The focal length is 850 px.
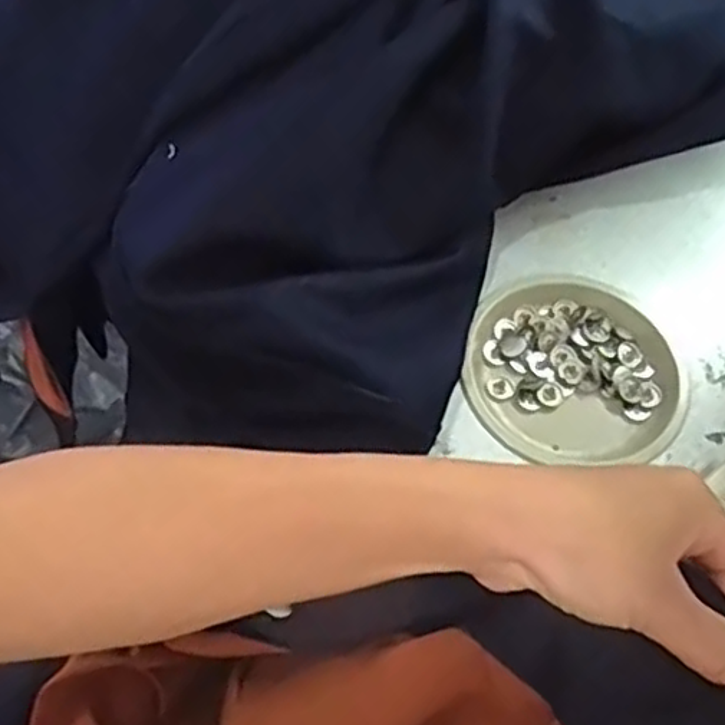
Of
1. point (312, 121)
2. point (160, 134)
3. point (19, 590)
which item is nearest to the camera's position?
point (19, 590)

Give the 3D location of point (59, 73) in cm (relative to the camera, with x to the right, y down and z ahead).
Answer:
(-17.2, -16.4, 48.2)

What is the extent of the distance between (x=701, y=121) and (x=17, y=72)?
38.7cm

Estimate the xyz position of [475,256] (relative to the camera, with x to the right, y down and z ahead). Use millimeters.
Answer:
(60, -57, 451)

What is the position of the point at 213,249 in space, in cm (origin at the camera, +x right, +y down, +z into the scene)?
(-6.8, -5.2, 38.8)

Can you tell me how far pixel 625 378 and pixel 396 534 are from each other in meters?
0.22

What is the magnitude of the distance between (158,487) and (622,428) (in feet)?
0.87

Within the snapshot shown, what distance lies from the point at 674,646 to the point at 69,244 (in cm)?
36.5

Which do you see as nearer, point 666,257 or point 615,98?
point 615,98

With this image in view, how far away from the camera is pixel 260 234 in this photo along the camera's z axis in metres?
0.39

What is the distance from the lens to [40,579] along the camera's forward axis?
28.1cm

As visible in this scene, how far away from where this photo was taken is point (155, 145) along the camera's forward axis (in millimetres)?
424

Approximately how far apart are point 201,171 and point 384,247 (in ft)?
0.31

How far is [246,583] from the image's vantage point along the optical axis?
30.1cm

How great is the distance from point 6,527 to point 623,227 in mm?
381

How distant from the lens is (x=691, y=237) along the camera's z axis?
50.8 centimetres

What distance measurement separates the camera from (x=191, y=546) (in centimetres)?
29.1

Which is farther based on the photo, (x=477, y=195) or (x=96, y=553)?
(x=477, y=195)

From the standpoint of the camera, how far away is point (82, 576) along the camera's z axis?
0.930 feet

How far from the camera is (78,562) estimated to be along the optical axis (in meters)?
0.28

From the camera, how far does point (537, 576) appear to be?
0.30 m

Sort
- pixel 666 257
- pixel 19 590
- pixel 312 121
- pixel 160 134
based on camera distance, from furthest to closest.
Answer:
1. pixel 666 257
2. pixel 160 134
3. pixel 312 121
4. pixel 19 590
